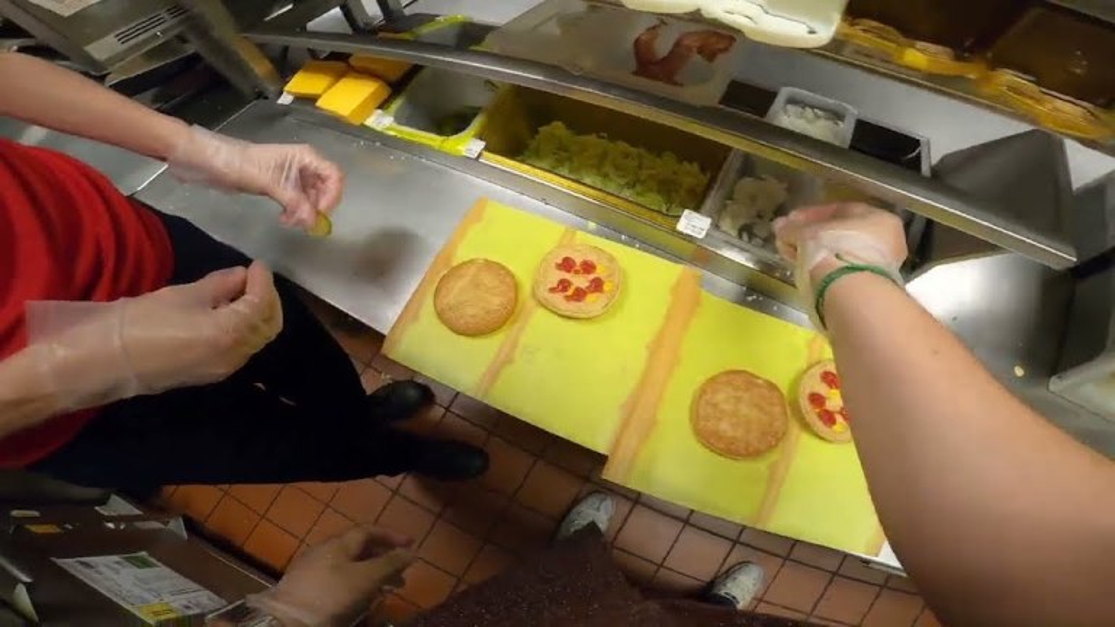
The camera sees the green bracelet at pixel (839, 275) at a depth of 66.7 cm.
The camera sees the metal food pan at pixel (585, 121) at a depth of 119.6 cm.
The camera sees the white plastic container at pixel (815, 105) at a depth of 100.2 cm.
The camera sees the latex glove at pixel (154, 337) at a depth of 73.4 cm.
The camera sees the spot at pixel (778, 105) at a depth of 100.1 cm.
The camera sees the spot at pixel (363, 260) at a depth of 116.8 cm.
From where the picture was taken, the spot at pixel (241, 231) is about 121.1 cm away.
